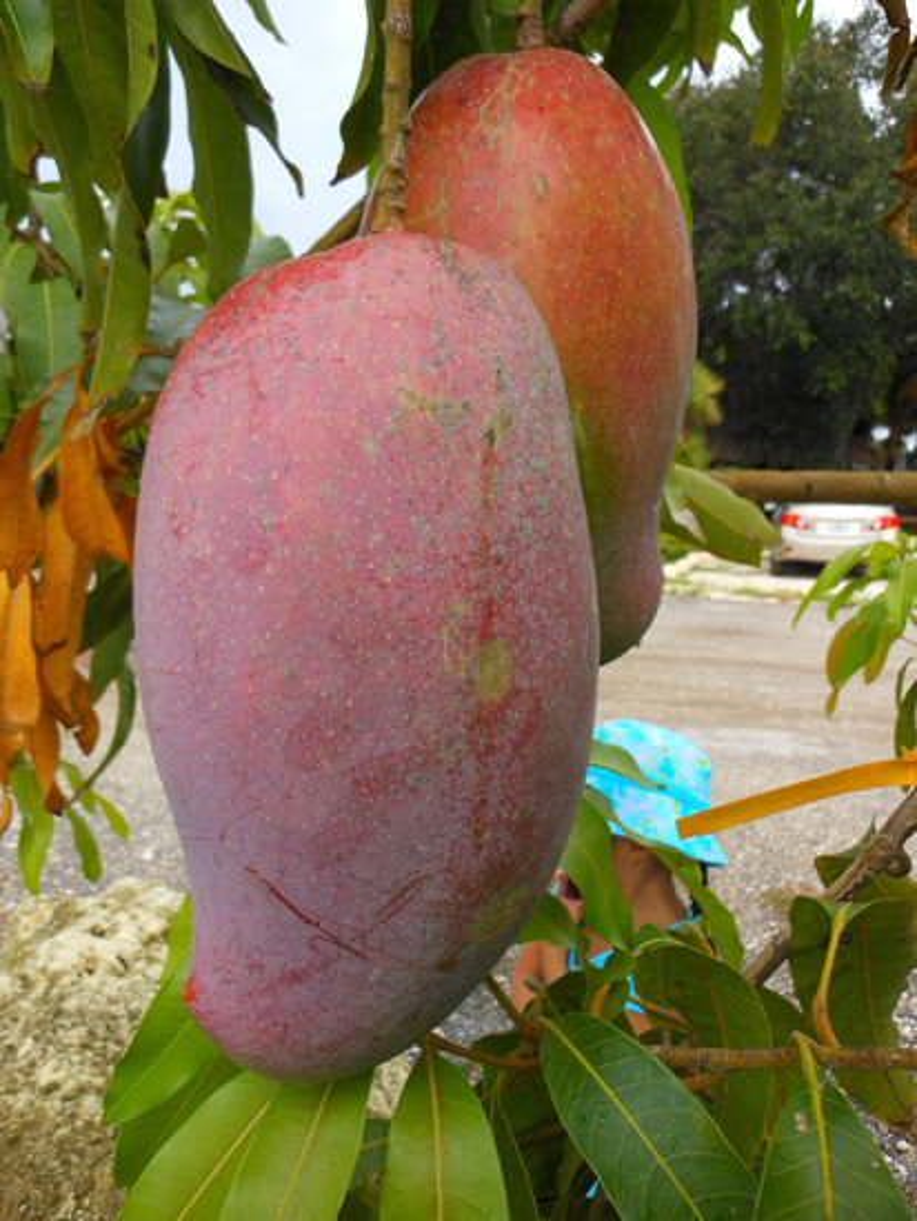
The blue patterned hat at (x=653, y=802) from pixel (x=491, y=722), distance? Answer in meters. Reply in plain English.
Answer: In the real scene, the blue patterned hat at (x=653, y=802) and pixel (x=491, y=722) are separated by 1.268 m, point to point.
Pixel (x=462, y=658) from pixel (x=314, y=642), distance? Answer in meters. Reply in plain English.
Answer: In the real scene, pixel (x=462, y=658) and pixel (x=314, y=642) are separated by 0.078 m, point to point.
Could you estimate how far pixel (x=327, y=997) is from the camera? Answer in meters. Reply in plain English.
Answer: The depth of pixel (x=327, y=997) is 0.786 m.
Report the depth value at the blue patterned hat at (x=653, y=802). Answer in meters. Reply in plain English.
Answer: The blue patterned hat at (x=653, y=802) sits 1.981 m from the camera.
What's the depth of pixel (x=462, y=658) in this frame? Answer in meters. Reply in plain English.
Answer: The photo places pixel (x=462, y=658) at a depth of 0.747 m.
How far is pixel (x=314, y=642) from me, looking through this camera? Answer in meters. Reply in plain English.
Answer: From the viewpoint of this photo, pixel (x=314, y=642) is 0.749 m away.
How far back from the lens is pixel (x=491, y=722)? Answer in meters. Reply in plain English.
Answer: The distance between the camera and pixel (x=491, y=722) comes out to 0.755 m.
